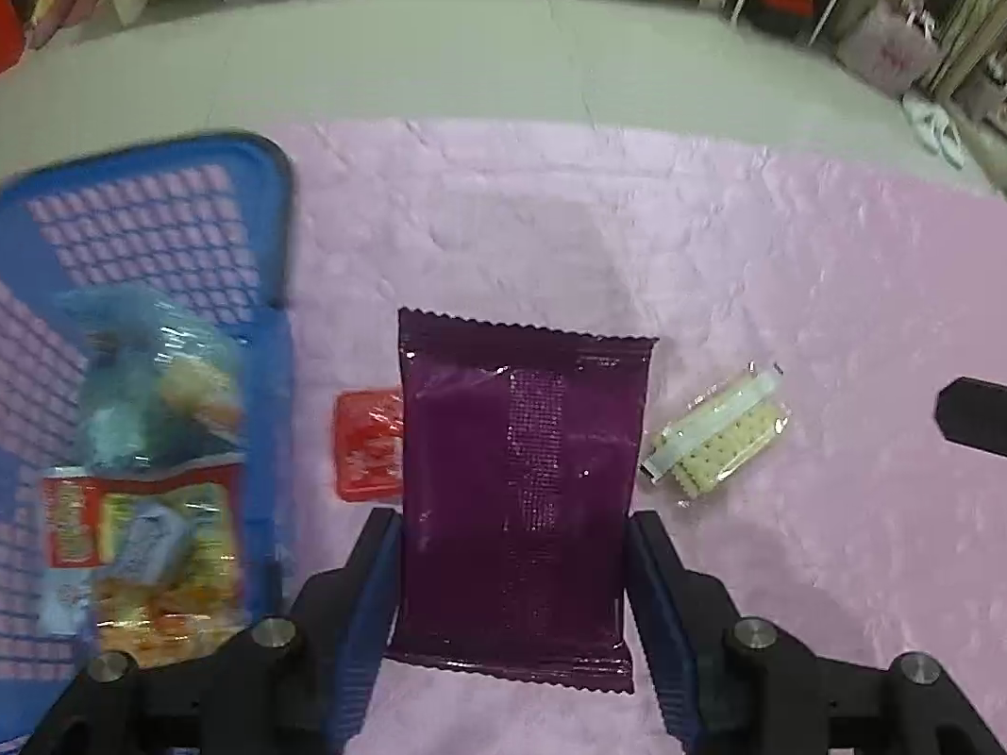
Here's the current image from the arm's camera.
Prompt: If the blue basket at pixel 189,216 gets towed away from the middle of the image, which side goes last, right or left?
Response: right

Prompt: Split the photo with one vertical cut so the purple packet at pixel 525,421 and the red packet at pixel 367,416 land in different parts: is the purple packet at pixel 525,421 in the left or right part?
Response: right

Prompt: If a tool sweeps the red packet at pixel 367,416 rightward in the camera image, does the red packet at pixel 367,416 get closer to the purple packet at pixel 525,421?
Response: yes

